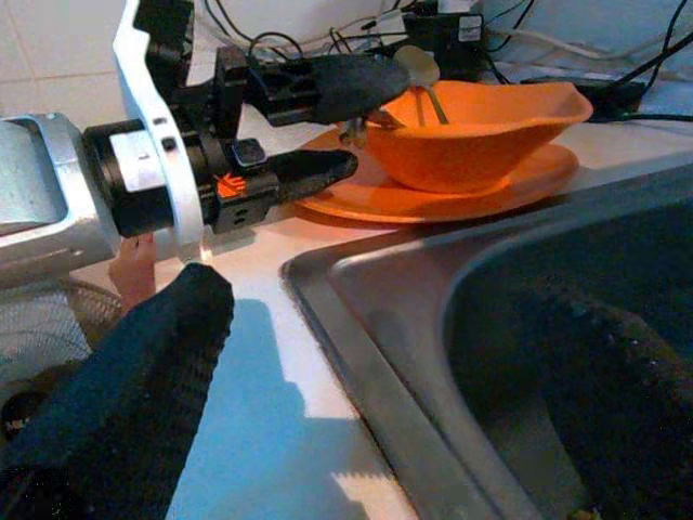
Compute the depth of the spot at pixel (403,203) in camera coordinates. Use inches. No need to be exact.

~12 inches

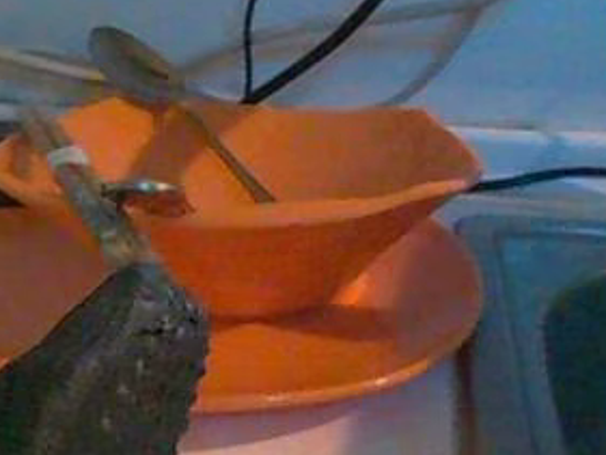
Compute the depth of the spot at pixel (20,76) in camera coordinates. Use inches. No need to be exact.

~21 inches

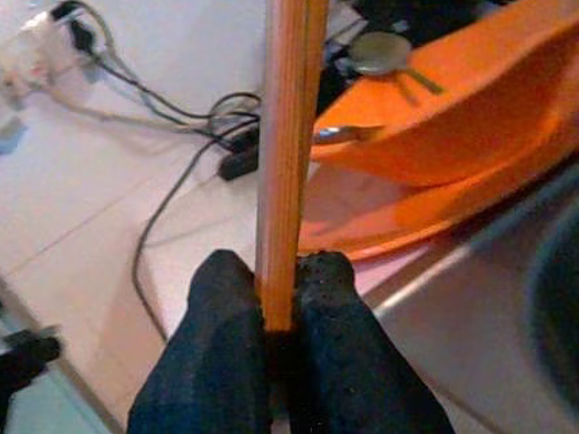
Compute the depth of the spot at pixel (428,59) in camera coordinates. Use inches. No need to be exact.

~16 inches

